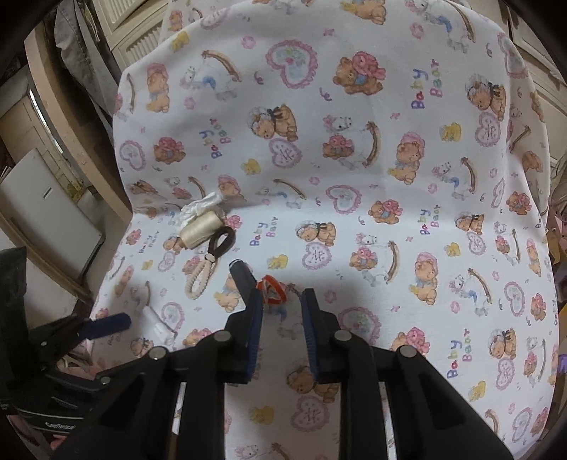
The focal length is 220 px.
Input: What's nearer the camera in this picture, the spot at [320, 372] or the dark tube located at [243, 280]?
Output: The spot at [320, 372] is nearer the lens.
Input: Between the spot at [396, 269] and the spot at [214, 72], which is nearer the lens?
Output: The spot at [214, 72] is nearer.
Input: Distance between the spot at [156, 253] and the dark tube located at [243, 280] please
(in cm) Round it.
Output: Estimated: 14 cm.
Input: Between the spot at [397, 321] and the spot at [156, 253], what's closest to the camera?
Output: Should be the spot at [397, 321].
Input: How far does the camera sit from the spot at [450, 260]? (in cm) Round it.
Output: Around 15 cm.
